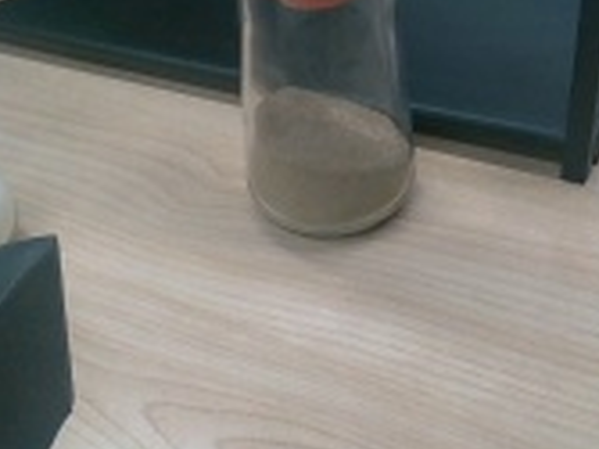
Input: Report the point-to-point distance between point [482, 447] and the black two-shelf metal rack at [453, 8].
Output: approx. 29 cm
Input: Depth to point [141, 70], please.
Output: approx. 44 cm
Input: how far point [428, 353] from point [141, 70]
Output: approx. 26 cm
